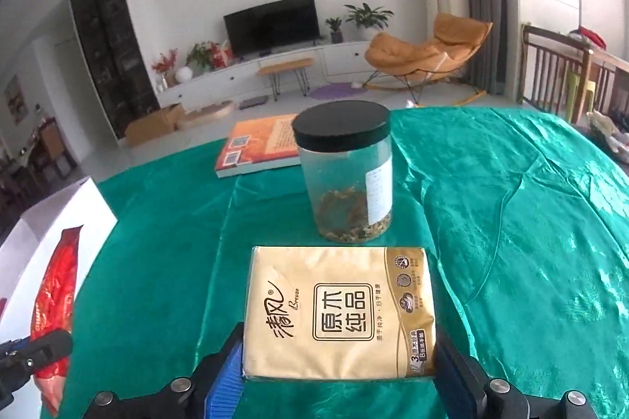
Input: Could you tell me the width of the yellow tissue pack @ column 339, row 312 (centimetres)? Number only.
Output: 7.0
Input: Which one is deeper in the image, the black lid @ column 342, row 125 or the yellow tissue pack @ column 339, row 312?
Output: black lid
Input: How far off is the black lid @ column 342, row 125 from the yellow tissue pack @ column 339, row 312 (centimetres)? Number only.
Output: 15.7
